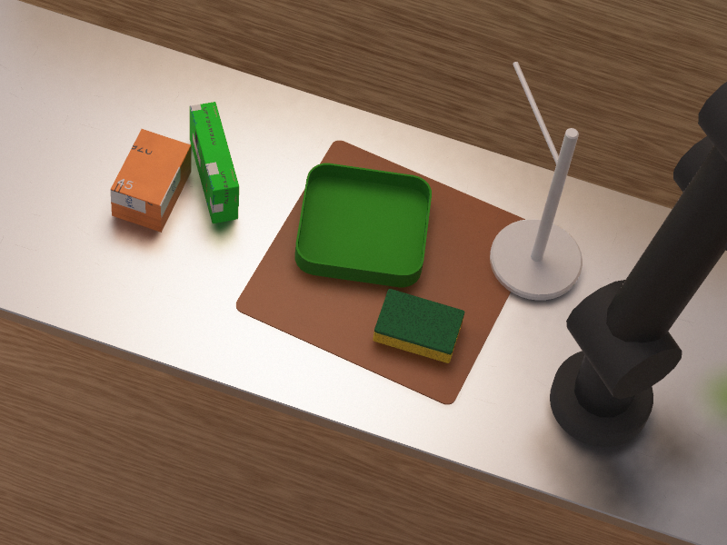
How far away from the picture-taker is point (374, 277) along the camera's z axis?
276.6 centimetres

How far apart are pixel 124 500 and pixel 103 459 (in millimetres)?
87

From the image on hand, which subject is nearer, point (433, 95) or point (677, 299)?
point (677, 299)

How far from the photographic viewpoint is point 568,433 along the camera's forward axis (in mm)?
2674

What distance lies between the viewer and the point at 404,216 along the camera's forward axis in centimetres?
284.3

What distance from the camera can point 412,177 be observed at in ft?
9.344

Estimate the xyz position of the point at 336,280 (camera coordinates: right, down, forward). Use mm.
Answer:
(-39, 11, 2779)

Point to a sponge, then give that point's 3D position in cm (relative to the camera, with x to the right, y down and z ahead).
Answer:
[418, 325], at (7.7, 7.5, 271.3)

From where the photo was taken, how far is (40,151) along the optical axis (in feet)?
9.391

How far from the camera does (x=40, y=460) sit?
129.75 inches

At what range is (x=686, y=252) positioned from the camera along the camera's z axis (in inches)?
92.85

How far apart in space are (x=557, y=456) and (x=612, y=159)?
78.2cm

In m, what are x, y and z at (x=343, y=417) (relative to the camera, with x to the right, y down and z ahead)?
(-0.027, 0.201, 2.666)

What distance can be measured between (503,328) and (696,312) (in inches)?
11.30

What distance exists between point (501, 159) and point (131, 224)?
0.568 meters

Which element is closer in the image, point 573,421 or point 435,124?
point 573,421

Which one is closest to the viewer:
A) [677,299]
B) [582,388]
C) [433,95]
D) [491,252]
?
[677,299]

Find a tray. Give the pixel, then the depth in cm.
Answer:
(363,225), 282.9 cm

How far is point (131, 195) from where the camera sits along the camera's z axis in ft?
9.020
